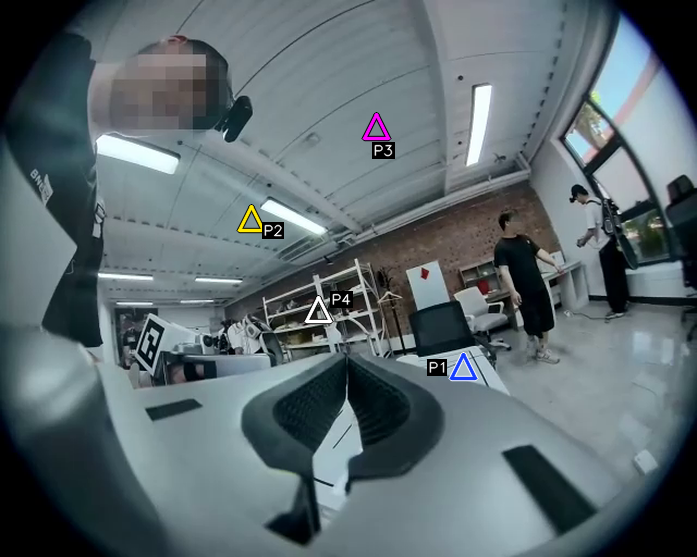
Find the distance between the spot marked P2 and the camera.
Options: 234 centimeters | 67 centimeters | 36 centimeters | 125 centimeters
234 centimeters
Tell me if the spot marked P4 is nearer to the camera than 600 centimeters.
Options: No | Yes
Yes
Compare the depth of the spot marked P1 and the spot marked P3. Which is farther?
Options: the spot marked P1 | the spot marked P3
the spot marked P3
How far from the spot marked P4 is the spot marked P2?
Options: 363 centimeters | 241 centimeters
241 centimeters
